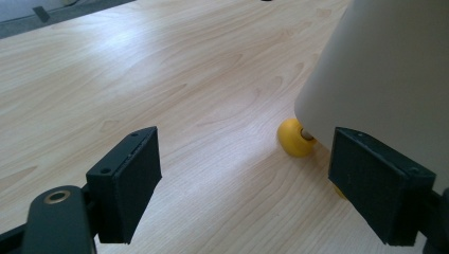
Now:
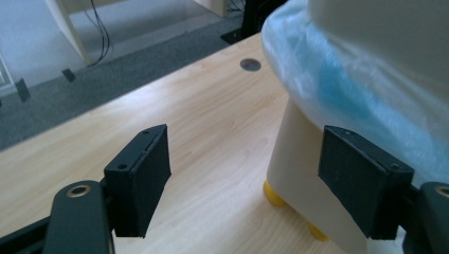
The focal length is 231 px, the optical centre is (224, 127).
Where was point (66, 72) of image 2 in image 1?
[38, 10]
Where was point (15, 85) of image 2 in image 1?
out of view
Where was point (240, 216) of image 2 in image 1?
[248, 165]
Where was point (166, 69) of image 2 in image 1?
hidden
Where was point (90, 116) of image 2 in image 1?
[52, 31]
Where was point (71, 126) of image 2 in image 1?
[24, 40]
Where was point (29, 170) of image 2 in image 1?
out of view
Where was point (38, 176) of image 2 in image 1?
out of view
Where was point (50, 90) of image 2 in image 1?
[18, 29]
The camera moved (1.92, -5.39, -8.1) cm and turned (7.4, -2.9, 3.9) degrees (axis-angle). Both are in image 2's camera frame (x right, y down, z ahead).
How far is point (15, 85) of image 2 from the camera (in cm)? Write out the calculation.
Same point in image 1: out of view, so can't triangulate
Depth ≈ 134.9 cm
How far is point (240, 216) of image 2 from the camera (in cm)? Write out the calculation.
Same point in image 1: (248, 165)
Lens distortion: small
With the camera's turn undone = (248, 165) rotated by (-7.4, 2.9, -3.9) degrees = (264, 195)
Shift in x = 264 - 240 = 24 px
Pixels from centre = 264 - 224 = 40 px
Depth = (focal length · move right - pixels from centre · move ahead) / shift = (231 · 1.92 - 40 · (-8.1)) / 24 = (443.52 - (-324)) / 24 = 767.52 / 24 = 32.0 cm
